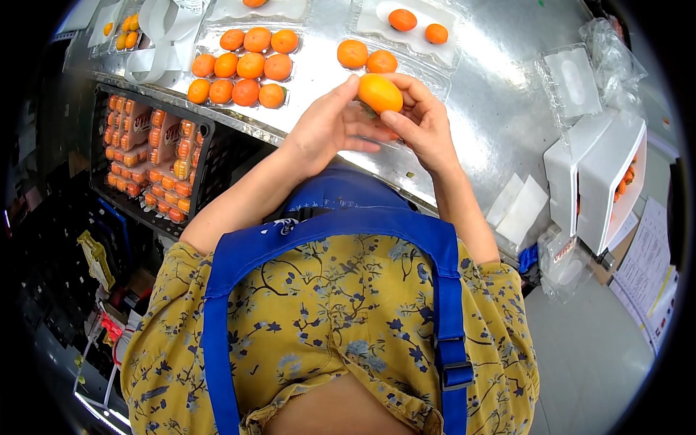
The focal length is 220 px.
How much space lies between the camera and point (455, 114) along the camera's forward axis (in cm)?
38.5

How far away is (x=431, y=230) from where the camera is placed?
0.197m

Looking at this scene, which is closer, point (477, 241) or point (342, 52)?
point (477, 241)

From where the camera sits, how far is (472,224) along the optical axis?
10.33 inches

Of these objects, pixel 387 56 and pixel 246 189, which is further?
pixel 387 56

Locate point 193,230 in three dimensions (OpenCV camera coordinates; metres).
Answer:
(-0.193, 0.019, 0.237)

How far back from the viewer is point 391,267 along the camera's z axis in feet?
0.584

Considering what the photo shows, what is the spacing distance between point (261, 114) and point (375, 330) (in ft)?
1.344

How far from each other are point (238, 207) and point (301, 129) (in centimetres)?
10.9

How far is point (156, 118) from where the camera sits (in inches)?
13.56

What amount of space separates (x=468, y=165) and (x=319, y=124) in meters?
0.394

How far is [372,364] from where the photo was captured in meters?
0.144

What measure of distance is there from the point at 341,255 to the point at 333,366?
9.5 centimetres

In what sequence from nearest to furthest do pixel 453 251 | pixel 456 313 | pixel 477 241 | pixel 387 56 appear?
1. pixel 456 313
2. pixel 453 251
3. pixel 477 241
4. pixel 387 56

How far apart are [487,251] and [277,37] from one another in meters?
0.477

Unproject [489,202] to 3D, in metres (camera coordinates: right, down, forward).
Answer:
(0.376, -0.034, 0.493)

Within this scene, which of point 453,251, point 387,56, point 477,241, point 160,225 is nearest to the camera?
point 453,251

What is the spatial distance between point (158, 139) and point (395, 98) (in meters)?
0.545

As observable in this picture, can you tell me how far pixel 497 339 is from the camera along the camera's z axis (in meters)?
0.156

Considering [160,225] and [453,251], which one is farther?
[160,225]

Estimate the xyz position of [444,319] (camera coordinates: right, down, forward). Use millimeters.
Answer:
(75, 79, 144)

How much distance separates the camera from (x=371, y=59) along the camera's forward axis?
0.999ft

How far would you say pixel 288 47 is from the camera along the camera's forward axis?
0.296 m
